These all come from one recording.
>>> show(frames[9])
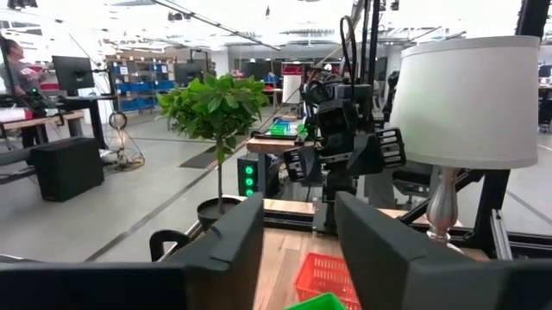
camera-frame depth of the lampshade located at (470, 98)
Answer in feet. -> 1.5 ft
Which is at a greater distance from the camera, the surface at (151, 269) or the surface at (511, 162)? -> The surface at (511, 162)
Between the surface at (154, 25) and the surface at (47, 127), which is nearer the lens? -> The surface at (47, 127)
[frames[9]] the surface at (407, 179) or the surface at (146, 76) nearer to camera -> The surface at (407, 179)
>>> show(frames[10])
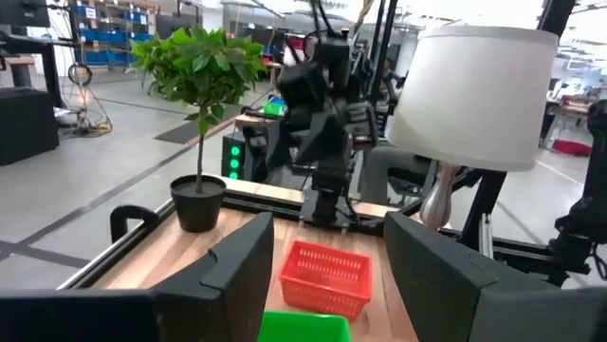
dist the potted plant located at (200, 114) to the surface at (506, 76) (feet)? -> 1.7 ft
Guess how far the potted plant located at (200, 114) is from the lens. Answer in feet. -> 2.0 ft
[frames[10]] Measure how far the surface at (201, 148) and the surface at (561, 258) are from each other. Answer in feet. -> 2.9 ft
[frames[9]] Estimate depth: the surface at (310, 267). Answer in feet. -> 1.9 ft
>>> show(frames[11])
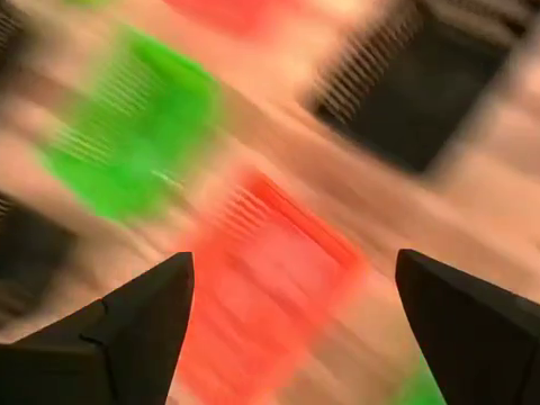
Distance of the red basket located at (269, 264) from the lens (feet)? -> 1.0 ft
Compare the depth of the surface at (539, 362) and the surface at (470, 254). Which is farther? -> The surface at (470, 254)
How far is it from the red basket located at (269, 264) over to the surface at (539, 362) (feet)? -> 0.9 ft
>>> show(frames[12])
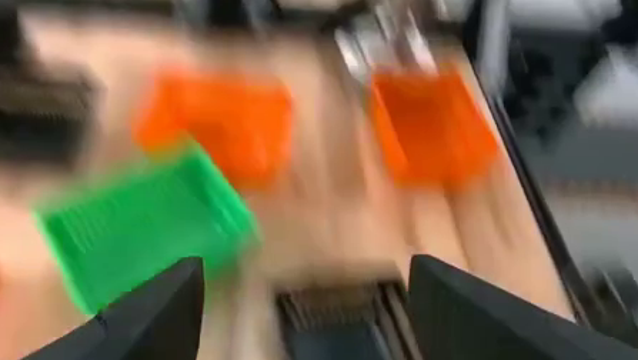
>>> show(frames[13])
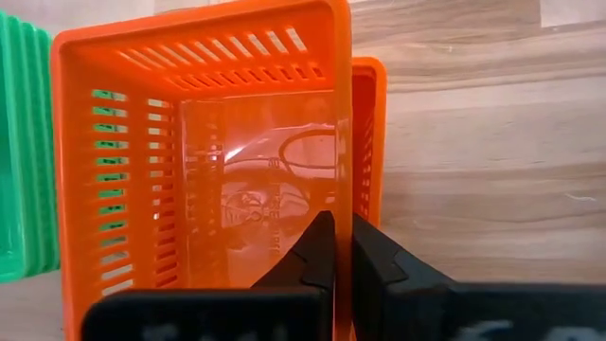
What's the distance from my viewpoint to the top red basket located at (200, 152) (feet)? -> 0.6 ft
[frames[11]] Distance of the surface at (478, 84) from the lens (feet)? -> 1.0 ft
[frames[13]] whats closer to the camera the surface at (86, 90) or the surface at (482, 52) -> The surface at (86, 90)
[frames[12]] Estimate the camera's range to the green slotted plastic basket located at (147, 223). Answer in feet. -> 1.5 ft
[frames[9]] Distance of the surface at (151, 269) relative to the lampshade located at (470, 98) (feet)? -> 1.7 ft
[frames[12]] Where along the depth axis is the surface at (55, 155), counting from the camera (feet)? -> 1.6 ft
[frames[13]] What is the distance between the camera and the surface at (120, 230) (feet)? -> 0.5 ft
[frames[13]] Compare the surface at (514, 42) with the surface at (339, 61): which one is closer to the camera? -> The surface at (339, 61)
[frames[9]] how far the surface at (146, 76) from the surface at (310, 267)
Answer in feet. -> 19.9 ft
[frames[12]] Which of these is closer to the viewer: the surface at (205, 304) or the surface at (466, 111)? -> The surface at (205, 304)
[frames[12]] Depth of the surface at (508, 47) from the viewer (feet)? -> 2.4 ft
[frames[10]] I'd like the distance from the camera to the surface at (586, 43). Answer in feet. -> 15.2 ft
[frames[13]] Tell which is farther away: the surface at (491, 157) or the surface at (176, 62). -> The surface at (491, 157)
